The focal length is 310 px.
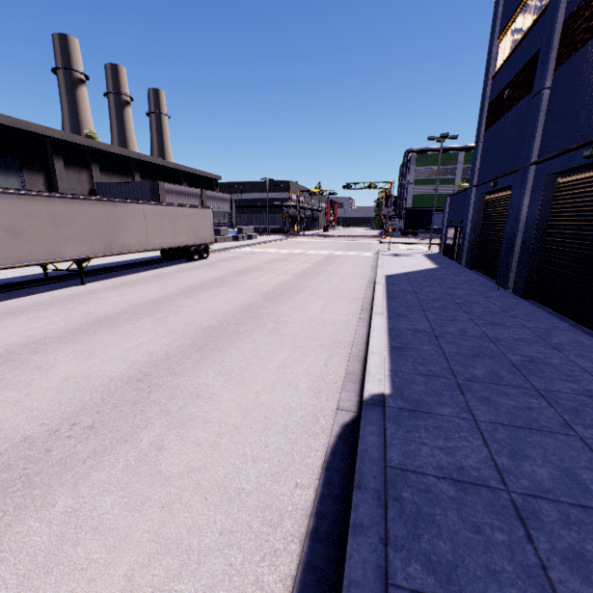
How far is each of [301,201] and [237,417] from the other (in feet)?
246

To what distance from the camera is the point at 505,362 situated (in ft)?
20.7

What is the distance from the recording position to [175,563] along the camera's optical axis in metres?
2.75

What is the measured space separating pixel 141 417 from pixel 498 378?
620 cm

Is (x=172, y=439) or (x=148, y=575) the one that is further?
(x=172, y=439)

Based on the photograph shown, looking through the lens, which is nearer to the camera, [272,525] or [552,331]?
[272,525]

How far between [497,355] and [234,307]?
7925 millimetres

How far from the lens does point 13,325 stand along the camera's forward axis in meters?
8.89

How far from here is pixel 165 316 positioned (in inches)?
388

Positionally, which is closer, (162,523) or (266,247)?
(162,523)

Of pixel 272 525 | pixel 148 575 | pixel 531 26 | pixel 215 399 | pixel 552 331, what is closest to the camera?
pixel 148 575

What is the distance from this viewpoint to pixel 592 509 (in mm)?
3056

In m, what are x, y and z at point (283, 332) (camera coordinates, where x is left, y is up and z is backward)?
(0.38, -1.00, -8.61)

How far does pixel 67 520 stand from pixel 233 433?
2.00 meters

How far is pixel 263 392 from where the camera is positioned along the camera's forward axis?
554 centimetres

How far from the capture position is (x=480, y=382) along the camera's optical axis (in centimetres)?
549

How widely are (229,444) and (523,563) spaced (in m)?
3.29

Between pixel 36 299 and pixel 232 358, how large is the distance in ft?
32.7

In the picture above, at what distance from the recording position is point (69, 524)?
10.2 ft

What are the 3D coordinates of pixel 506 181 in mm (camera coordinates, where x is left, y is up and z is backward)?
(-9768, 5326, -14502)

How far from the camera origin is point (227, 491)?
3.51m

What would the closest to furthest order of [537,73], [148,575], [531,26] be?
1. [148,575]
2. [537,73]
3. [531,26]

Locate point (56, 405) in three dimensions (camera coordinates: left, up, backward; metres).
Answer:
(4.00, -1.82, -5.09)
